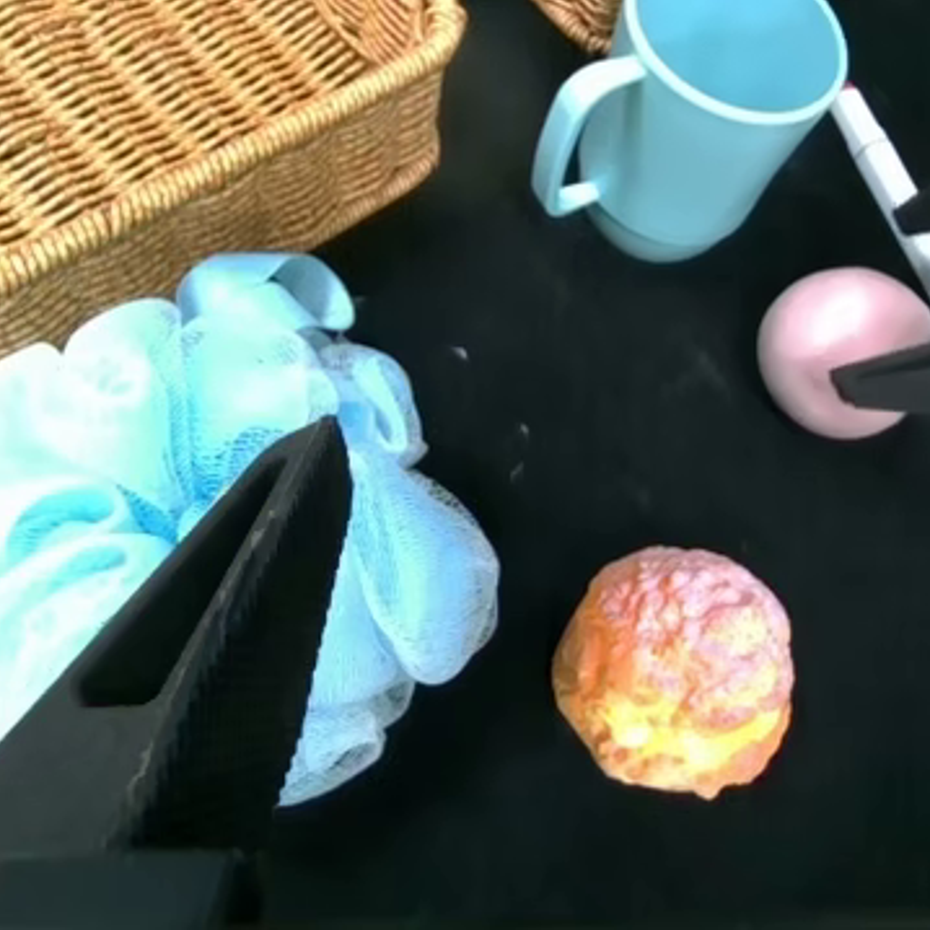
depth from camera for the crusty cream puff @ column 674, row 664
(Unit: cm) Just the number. 23.7
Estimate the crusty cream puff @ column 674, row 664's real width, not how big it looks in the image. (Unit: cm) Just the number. 7.3
